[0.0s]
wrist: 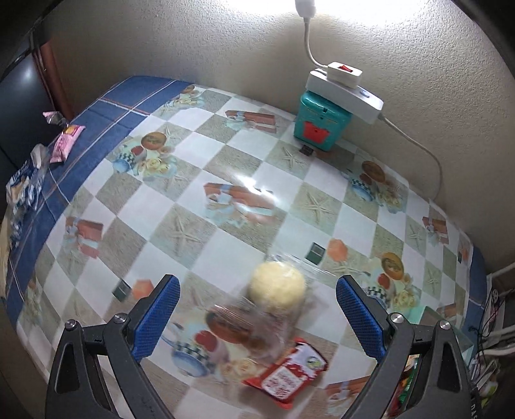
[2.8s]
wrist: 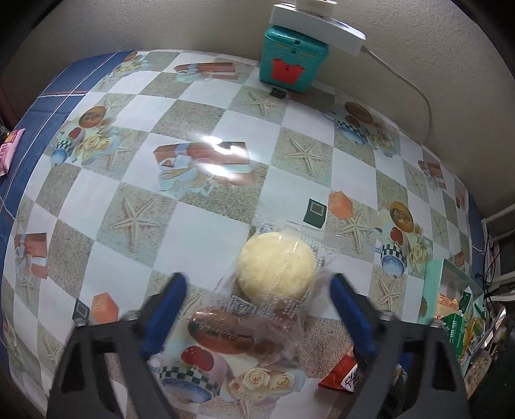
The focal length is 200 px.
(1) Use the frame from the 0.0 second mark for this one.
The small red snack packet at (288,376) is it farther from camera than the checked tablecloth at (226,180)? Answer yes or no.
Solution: No.
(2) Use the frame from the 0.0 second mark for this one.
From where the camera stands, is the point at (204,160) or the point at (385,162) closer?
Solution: I'd say the point at (204,160).
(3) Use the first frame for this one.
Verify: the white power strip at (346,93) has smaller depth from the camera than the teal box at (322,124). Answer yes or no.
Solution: Yes.
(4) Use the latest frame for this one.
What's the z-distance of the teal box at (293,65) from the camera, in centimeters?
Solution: Roughly 19.1 centimeters from the viewpoint.
